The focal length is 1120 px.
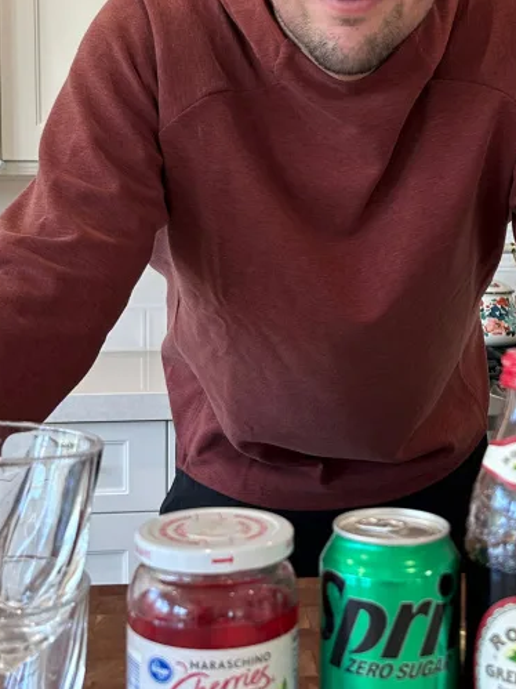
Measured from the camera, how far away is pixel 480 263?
48.6 inches

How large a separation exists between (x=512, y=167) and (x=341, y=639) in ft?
2.39

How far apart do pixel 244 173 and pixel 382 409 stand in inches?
11.9

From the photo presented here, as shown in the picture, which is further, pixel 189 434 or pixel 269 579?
pixel 189 434

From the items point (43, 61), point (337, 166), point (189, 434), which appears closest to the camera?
point (337, 166)

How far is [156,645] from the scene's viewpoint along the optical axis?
0.52 meters

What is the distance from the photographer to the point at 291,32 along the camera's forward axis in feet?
3.56

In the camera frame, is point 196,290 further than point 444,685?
Yes

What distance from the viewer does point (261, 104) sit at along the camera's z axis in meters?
1.11

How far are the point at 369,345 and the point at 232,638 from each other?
2.16 feet

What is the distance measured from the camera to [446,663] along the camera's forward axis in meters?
0.53

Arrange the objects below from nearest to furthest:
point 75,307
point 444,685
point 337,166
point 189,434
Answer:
point 444,685 < point 75,307 < point 337,166 < point 189,434

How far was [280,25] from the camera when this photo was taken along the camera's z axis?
1.10 meters

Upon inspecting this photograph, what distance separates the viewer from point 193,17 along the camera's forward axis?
1.10 metres

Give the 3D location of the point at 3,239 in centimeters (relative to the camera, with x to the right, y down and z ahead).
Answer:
(-21, -9, 93)

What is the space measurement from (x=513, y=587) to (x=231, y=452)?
0.83 meters

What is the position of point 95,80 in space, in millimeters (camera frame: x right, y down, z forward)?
(-151, -247, 1048)

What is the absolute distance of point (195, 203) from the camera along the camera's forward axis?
111cm

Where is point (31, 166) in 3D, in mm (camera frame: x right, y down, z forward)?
(-425, -336, 2121)

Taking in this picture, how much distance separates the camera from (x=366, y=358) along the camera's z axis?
45.6 inches

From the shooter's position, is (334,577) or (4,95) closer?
(334,577)

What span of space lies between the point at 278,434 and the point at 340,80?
15.4 inches

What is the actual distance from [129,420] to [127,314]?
1.81ft
